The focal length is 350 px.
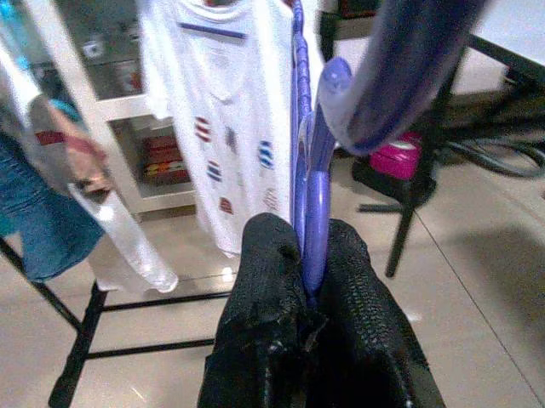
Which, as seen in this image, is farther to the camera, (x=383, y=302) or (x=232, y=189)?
(x=232, y=189)

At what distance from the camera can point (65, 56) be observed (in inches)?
33.82

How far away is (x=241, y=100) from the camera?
49.7cm

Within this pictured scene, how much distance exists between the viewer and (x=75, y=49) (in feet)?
2.817

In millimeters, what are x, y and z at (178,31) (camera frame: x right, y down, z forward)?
(-138, -251, 512)

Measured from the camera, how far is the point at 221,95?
52.2cm

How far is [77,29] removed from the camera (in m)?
0.904

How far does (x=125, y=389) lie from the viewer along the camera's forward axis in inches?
32.41

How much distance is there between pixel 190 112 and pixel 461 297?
83.5cm

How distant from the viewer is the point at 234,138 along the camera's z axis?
55.7 cm

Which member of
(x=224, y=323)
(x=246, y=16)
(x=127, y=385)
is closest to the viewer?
(x=224, y=323)

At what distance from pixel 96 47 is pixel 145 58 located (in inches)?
20.70

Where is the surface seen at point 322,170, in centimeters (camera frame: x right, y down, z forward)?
(1.0, -0.6, 6.9)

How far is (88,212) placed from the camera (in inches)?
20.96

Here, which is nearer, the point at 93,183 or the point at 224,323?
the point at 224,323

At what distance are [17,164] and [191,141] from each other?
27.3 centimetres

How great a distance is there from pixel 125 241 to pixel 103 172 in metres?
0.185

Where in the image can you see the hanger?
[311,195]
